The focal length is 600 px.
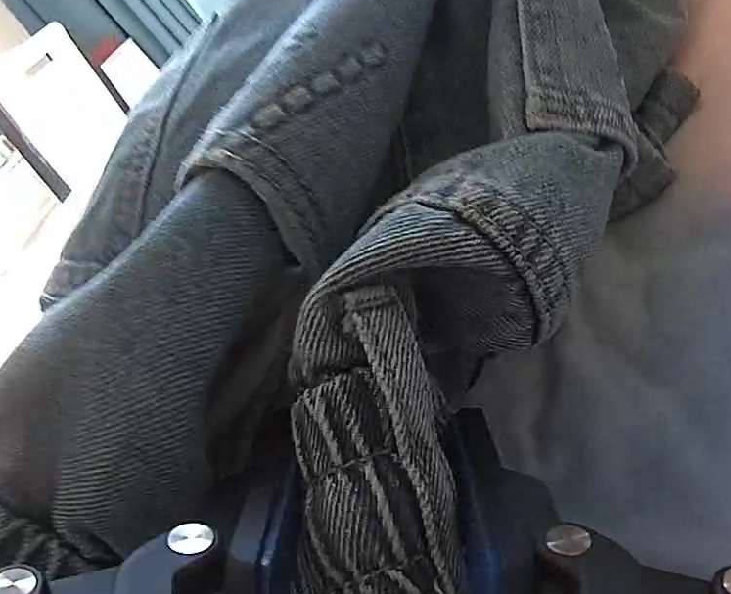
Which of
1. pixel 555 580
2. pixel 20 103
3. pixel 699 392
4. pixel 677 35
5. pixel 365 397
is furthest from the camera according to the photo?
pixel 20 103

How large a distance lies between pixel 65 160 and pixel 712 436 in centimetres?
126.2

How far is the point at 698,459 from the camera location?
127 mm

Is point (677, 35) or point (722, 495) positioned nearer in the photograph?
point (722, 495)

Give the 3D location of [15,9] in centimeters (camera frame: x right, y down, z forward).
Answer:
(-118.0, -94.6, 158.9)

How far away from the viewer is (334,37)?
13.4 centimetres

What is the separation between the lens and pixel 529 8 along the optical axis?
0.444 ft

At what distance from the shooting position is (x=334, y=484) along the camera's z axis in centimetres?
9.6

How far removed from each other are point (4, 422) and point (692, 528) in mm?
155

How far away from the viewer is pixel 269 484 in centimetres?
9.7

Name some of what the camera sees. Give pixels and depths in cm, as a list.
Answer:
- jeans (360, 101): 13.2 cm

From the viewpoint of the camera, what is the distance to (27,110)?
1.040m

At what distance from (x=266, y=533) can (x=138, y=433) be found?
3.8 centimetres

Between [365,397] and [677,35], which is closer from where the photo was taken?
[365,397]

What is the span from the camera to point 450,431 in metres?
0.109

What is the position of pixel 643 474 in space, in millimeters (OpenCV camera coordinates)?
(69, 45, 134)

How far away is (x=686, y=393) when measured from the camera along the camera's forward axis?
140 millimetres

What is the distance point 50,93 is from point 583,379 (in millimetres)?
1283
